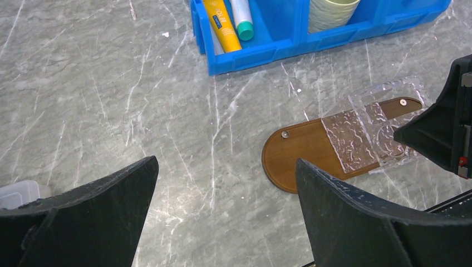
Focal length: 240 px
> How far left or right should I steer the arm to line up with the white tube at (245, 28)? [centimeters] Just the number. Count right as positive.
2.0
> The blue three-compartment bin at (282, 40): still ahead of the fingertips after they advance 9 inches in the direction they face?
Yes.
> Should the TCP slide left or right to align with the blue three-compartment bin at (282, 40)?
right
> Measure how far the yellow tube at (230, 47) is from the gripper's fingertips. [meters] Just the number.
0.305
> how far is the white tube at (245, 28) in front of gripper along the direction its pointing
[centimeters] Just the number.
32.4
